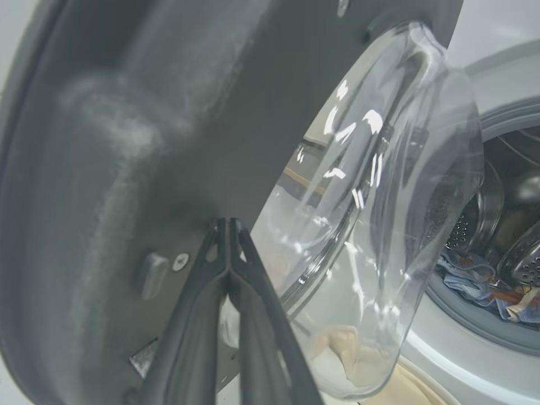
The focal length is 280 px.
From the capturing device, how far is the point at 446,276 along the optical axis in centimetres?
49.9

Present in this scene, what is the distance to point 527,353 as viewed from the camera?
0.404 metres

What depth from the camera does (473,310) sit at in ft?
1.502

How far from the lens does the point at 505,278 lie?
1.609 feet

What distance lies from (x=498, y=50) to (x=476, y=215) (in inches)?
18.97

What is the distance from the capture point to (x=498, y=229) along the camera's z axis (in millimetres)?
689

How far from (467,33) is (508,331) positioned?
417mm

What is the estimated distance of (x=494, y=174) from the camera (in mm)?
654

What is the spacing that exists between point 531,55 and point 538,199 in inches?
16.74

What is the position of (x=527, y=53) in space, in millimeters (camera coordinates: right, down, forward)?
(300, -174, 328)

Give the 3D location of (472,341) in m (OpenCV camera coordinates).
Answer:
(0.311, 0.214, 0.448)

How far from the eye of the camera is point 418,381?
1.554 feet

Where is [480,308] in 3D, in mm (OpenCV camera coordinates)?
(334, 169, 464)

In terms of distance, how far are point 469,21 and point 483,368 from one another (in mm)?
495

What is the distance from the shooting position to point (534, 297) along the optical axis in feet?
1.503

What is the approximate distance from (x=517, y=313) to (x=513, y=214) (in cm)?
30.9

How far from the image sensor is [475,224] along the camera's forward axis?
71.2 centimetres
